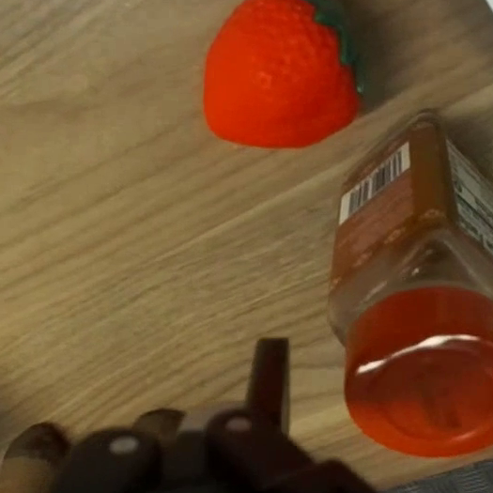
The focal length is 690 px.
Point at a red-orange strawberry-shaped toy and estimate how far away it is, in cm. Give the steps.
Location: (280, 71)
Endpoints: (204, 64), (361, 64)
Apparent span = 361 - 204 = 157 px
Actual span: about 4.5 cm
Distance from the camera = focal length * actual span / apparent span = 690 * 4.5 / 157 = 19.8 cm
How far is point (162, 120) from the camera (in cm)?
24.1
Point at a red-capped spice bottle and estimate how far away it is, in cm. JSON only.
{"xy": [428, 244], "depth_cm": 17.0}
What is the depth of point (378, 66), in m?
0.22
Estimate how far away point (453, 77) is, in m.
0.22
